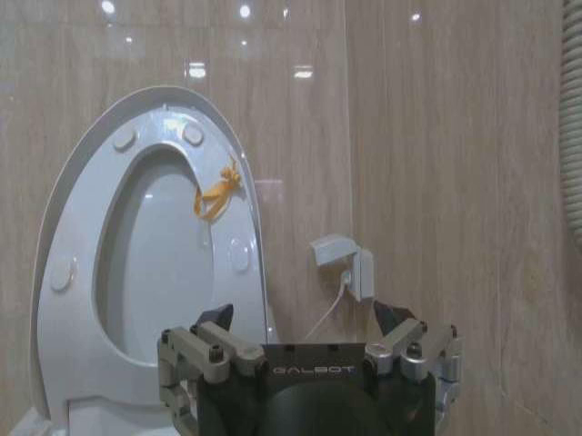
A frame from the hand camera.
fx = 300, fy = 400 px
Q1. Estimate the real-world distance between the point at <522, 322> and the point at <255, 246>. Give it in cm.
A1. 37

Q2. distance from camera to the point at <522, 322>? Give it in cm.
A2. 32

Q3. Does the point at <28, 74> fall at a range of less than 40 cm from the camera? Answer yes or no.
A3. no

